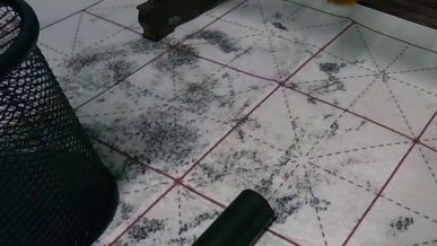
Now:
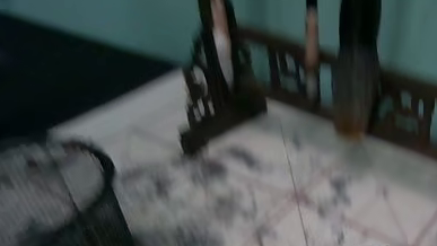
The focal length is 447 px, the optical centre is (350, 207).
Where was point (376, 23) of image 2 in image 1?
out of view
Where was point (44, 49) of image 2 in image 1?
out of view
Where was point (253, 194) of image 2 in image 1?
[230, 81]
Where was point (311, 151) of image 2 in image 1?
[296, 31]
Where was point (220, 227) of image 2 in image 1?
[192, 117]
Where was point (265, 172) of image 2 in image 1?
[243, 55]
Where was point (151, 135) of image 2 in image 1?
[106, 17]
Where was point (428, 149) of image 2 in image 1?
out of view
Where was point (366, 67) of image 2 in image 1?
out of view
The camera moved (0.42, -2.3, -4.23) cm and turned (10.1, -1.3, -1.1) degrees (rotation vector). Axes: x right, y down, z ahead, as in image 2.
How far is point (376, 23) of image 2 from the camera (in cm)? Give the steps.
Match in image 1: out of view, so can't triangulate
Depth by eye ≈ 27.0 cm
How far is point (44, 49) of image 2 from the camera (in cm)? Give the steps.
Match in image 1: out of view, so can't triangulate
Depth by eye ≈ 56.2 cm
